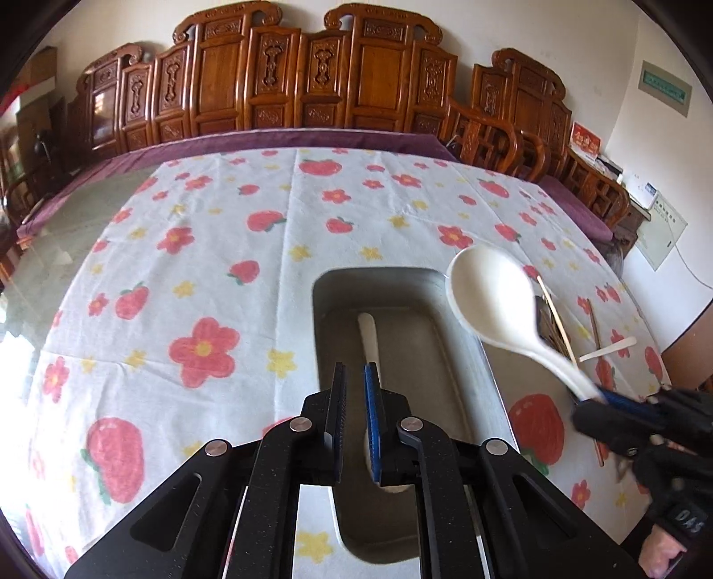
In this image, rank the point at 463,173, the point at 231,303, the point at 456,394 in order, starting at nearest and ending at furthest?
1. the point at 456,394
2. the point at 231,303
3. the point at 463,173

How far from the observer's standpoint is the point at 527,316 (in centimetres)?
13.4

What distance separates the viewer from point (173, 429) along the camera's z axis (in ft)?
0.54

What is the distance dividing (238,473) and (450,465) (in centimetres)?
6.0

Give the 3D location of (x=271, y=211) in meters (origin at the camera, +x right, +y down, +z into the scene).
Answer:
(-0.118, -0.127, 0.353)

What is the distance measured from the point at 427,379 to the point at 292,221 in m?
0.25

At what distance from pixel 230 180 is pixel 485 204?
1.541 ft

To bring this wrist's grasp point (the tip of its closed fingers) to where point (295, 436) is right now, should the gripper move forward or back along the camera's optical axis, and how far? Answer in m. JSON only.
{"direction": "back", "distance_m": 0.058}

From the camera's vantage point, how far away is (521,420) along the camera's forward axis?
0.20m

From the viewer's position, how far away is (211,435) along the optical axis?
17.1 cm

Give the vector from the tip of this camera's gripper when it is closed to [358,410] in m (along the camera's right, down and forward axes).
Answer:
(0.002, 0.048, 0.070)

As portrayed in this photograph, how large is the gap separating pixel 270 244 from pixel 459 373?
24.7cm

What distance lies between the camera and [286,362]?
220 millimetres

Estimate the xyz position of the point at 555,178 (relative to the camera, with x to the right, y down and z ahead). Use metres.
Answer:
(1.126, -0.707, 1.130)

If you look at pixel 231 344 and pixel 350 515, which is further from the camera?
pixel 231 344

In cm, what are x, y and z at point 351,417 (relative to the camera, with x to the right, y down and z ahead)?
(-0.3, 8.8, 19.7)

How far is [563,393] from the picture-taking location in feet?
0.73

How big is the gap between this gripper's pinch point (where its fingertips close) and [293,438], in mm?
61

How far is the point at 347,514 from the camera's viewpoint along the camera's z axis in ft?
0.49

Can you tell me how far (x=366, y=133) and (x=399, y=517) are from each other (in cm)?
117.5

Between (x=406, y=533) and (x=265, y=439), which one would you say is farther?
(x=406, y=533)

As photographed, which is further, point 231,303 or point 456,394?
point 231,303

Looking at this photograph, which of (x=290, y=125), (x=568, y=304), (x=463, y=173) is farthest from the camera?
(x=290, y=125)

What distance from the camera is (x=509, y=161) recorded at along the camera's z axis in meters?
0.66

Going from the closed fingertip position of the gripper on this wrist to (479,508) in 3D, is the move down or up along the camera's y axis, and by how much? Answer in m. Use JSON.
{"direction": "down", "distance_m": 0.021}

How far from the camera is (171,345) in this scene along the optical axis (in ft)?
0.69

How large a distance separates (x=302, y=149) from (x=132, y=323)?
478 mm
